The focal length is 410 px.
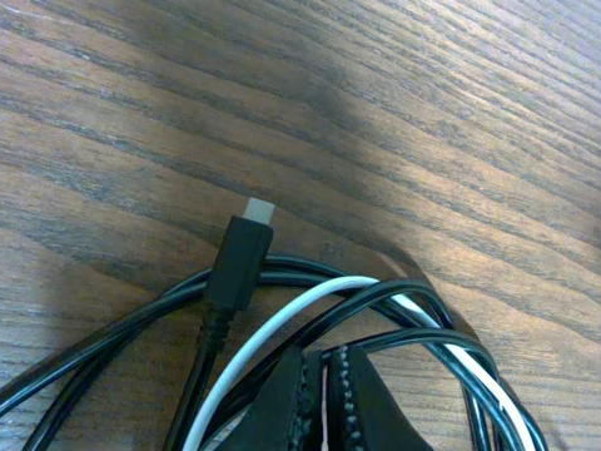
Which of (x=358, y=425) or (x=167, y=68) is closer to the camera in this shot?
(x=358, y=425)

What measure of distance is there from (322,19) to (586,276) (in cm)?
14.3

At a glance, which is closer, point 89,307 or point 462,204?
point 89,307

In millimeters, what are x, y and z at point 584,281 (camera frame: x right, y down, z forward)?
(116, 23, 157)

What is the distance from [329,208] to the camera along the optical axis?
12.6cm

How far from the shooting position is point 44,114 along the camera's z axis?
10.6cm

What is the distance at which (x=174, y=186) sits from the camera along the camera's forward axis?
11.3cm

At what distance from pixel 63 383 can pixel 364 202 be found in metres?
0.095

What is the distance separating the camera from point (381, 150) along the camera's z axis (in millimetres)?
134

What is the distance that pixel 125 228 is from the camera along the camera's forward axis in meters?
0.109

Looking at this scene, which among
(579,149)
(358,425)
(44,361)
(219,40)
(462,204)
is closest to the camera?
(358,425)

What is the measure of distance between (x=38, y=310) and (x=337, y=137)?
94 mm

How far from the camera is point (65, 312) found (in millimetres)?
102

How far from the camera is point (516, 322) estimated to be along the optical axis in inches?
5.68

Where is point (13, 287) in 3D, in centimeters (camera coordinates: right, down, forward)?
(-6.8, 1.5, 10.0)

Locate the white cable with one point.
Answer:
[326,290]

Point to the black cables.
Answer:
(236, 271)

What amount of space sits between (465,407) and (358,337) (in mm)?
47

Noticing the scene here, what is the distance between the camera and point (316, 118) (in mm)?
128
